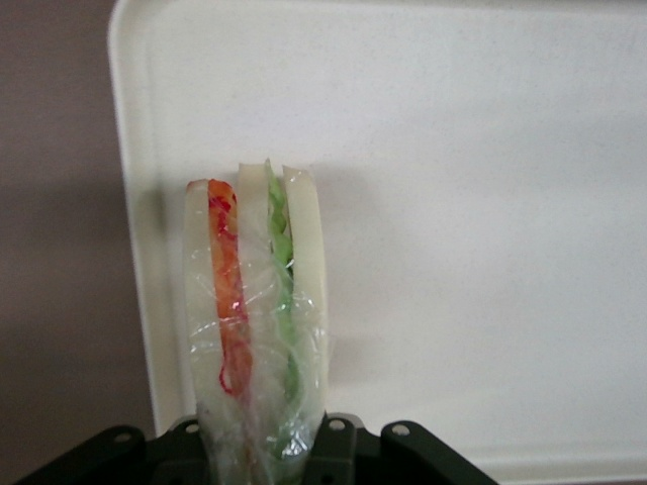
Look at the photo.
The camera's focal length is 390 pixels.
### Tell me how far into the scene the sandwich located at column 258, row 323 sits, measured from the camera.
0.125 m

### Verify: the spot at pixel column 275, row 365 has smaller depth from the camera than the spot at pixel column 26, row 212.
yes

### Is the camera closer to the spot at pixel column 506, row 454 than to the spot at pixel column 319, row 92?
no

### What distance is there between the spot at pixel column 506, row 454 and the sandwich located at column 258, row 323?
0.208 m

### From the camera's point of view, is the spot at pixel column 488, row 39 more than 0.07 m away?
yes

